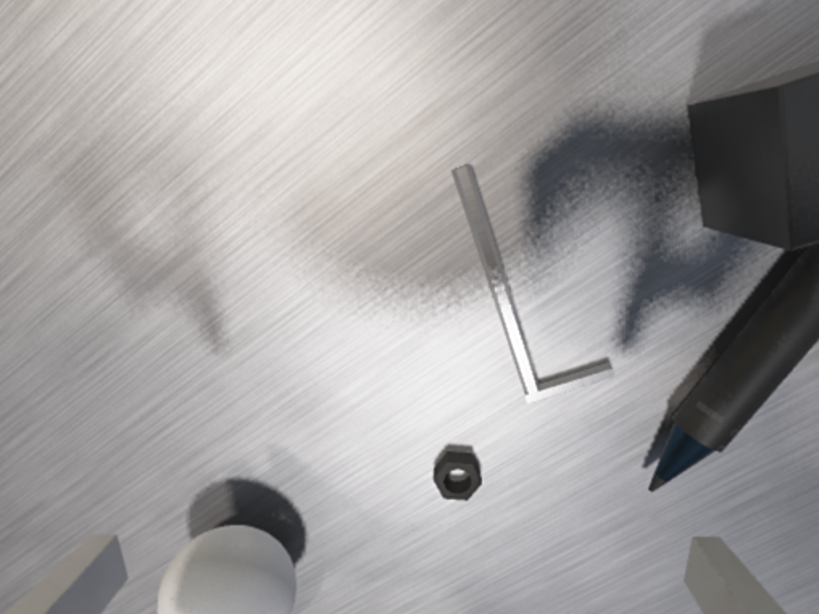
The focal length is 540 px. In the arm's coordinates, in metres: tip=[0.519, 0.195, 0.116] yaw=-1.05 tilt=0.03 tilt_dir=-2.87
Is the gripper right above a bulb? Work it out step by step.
Bulb: pixel (229, 606)
Where the gripper would land: (419, 411)
Offset right in the picture ≈ -0.050 m
Offset up in the picture ≈ -0.041 m
Picture right, in the arm's axes = (cos(yaw), sin(yaw)) = (cos(-1.05), sin(-1.05)) = (0.498, -0.867)
Picture up, in the arm's axes = (-sin(yaw), cos(yaw)) = (0.867, 0.498)
Move = offset right × picture right + offset up × picture up = -0.050 × (0.498, -0.867) + (-0.041) × (0.867, 0.498) = (-0.060, 0.023) m
Goal = tip + move = (0.519, 0.195) + (-0.060, 0.023) = (0.459, 0.218) m
Distance to move = √((-0.060)² + 0.023²) = 0.064 m
Lined up (within 0.02 m)? 0.064 ≥ 0.02, so no
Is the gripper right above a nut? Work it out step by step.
Nut: pixel (461, 485)
Where the gripper would land: (419, 411)
Offset right in the picture ≈ 0.012 m
Offset up in the picture ≈ -0.024 m
Picture right, in the arm's axes = (cos(yaw), sin(yaw)) = (cos(-1.05), sin(-1.05)) = (0.498, -0.867)
Picture up, in the arm's axes = (-sin(yaw), cos(yaw)) = (0.867, 0.498)
Move = offset right × picture right + offset up × picture up = 0.012 × (0.498, -0.867) + (-0.024) × (0.867, 0.498) = (-0.015, -0.022) m
Goal = tip + move = (0.519, 0.195) + (-0.015, -0.022) = (0.504, 0.173) m
Distance to move = √((-0.015)² + (-0.022)²) = 0.027 m
Lined up (within 0.02 m)? 0.027 ≥ 0.02, so no
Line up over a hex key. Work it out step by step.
Hex key: pixel (507, 302)
Where the gripper would land: (419, 411)
Offset right in the picture ≈ 0.023 m
Offset up in the picture ≈ 0.034 m
Picture right, in the arm's axes = (cos(yaw), sin(yaw)) = (cos(-1.05), sin(-1.05)) = (0.498, -0.867)
Picture up, in the arm's axes = (-sin(yaw), cos(yaw)) = (0.867, 0.498)
Move = offset right × picture right + offset up × picture up = 0.023 × (0.498, -0.867) + 0.034 × (0.867, 0.498) = (0.041, -0.003) m
Goal = tip + move = (0.519, 0.195) + (0.041, -0.003) = (0.560, 0.192) m
Distance to move = √(0.041² + (-0.003)²) = 0.041 m
Lined up before the move (within 0.02 m)? 0.041 ≥ 0.02, so no
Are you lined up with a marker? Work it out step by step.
Marker: pixel (774, 344)
Where the gripper would land: (419, 411)
Offset right in the picture ≈ 0.089 m
Offset up in the picture ≈ 0.026 m
Picture right, in the arm's axes = (cos(yaw), sin(yaw)) = (cos(-1.05), sin(-1.05)) = (0.498, -0.867)
Picture up, in the arm's axes = (-sin(yaw), cos(yaw)) = (0.867, 0.498)
Move = offset right × picture right + offset up × picture up = 0.089 × (0.498, -0.867) + 0.026 × (0.867, 0.498) = (0.067, -0.064) m
Goal = tip + move = (0.519, 0.195) + (0.067, -0.064) = (0.586, 0.131) m
Distance to move = √(0.067² + (-0.064)²) = 0.093 m
Lined up (within 0.02 m)? 0.093 ≥ 0.02, so no
